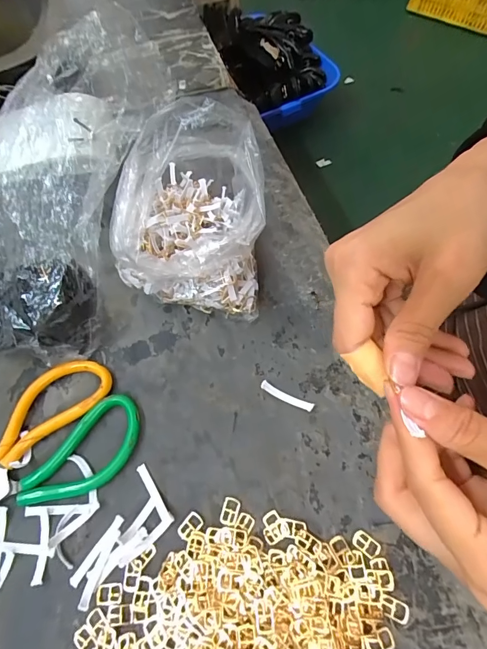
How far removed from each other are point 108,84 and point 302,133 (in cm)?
122.3

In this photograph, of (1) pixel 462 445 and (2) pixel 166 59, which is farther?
(2) pixel 166 59

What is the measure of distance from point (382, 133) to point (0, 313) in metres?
1.58

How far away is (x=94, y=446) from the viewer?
1.028 ft

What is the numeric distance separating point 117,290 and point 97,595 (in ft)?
0.79

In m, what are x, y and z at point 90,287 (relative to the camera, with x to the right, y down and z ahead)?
(-0.132, -0.033, 0.328)

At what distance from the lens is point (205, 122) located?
30.8cm

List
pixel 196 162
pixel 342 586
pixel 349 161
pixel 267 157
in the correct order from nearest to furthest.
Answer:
pixel 342 586 < pixel 196 162 < pixel 267 157 < pixel 349 161

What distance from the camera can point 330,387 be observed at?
32.9 centimetres

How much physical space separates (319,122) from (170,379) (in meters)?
1.37

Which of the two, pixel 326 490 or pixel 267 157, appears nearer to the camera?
pixel 326 490

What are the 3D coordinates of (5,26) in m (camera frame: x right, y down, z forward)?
(-0.352, -0.443, 0.530)

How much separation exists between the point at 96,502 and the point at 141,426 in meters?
0.06

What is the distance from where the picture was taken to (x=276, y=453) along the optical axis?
31.1 cm

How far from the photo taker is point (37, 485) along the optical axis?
0.30 metres

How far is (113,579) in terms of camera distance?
0.28 m

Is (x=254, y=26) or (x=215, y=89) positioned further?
(x=254, y=26)

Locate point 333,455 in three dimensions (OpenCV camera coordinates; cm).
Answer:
(6.9, 9.9, 30.8)

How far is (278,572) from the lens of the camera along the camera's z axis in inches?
10.84

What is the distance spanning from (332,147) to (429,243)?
57.10 inches

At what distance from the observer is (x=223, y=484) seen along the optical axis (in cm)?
30.2

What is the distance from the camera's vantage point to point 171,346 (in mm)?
348

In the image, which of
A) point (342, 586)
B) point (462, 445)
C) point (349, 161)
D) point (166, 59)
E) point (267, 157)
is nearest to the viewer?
point (462, 445)
